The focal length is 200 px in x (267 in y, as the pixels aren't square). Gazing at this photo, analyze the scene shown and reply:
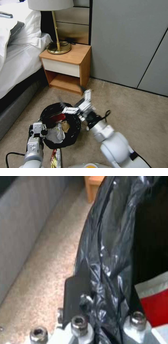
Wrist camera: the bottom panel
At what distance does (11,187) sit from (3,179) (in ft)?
0.12

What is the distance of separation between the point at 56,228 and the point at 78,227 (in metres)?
0.08

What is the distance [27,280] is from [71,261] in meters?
0.13

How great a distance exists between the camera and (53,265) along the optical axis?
1.824 feet

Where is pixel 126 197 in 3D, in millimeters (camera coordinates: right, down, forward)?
(25, -27, 120)

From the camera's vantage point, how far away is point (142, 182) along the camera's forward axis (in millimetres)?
118

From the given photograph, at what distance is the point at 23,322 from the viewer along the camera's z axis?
1.530ft

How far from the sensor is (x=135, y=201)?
0.12 m

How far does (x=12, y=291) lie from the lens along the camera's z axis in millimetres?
536

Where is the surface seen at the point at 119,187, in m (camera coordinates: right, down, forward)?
(0.021, -0.032, 0.120)

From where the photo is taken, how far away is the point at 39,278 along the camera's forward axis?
53.8 centimetres

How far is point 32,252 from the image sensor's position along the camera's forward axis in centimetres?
61.0

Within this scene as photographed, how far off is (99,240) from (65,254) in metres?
0.45

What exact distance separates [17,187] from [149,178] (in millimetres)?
451

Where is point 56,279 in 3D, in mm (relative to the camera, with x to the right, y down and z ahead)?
(-75, 41, 524)

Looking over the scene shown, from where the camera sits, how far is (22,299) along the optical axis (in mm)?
512

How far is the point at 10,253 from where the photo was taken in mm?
519

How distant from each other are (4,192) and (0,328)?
0.829ft
